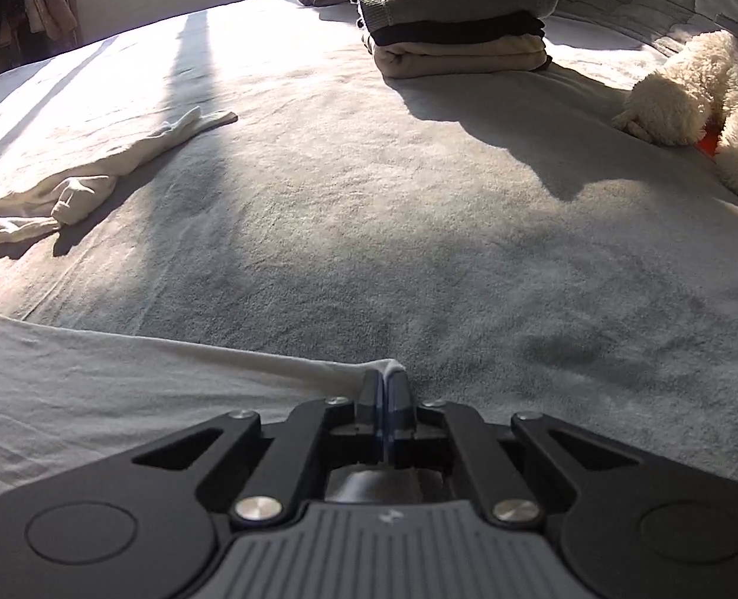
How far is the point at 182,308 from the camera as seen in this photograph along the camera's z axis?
0.20m

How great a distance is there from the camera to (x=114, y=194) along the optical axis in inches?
11.30

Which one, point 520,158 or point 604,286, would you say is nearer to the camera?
point 604,286

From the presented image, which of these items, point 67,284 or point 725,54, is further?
point 725,54

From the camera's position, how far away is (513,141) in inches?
11.28

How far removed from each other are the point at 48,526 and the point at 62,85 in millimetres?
1049

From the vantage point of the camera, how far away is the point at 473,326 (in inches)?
6.88

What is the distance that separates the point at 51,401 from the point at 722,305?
31.8 centimetres

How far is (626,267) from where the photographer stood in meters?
0.19

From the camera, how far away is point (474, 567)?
4.7 centimetres

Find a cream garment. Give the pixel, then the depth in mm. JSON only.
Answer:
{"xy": [59, 197], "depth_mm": 277}

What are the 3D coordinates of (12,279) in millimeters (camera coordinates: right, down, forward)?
(-249, -10, 231)

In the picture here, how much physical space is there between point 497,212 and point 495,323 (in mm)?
80

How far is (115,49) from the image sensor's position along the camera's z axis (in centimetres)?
93.2

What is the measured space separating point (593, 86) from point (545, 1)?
0.10 meters

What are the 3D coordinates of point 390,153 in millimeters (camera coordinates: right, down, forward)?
(15, -100, 289)

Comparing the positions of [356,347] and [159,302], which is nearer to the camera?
[356,347]

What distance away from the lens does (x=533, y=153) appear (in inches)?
10.67

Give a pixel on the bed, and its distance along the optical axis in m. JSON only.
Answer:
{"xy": [444, 238], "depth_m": 0.216}
